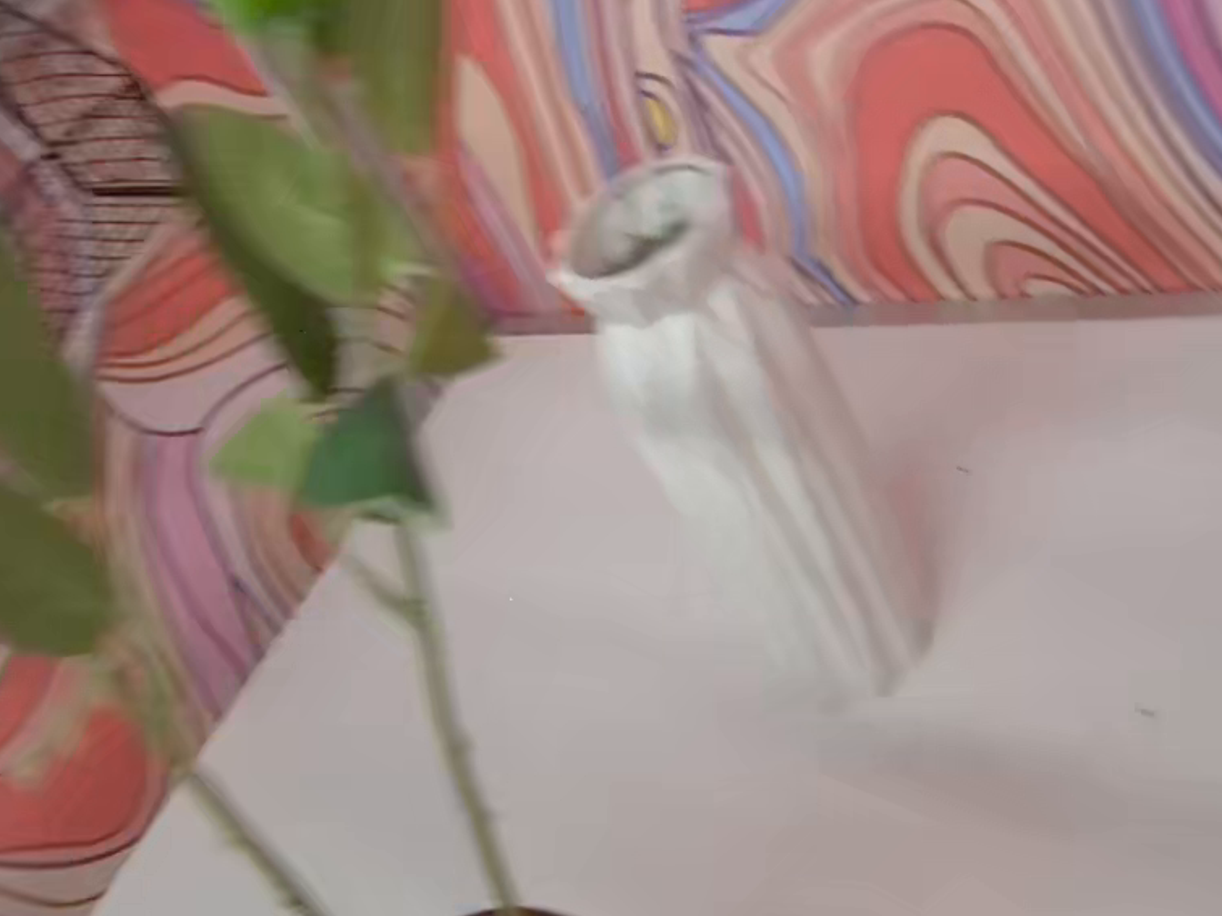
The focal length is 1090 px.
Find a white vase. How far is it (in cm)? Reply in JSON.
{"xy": [721, 384], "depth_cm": 39.0}
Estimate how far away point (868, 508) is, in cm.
45.1
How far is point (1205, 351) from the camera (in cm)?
54.1
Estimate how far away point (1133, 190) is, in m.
0.572
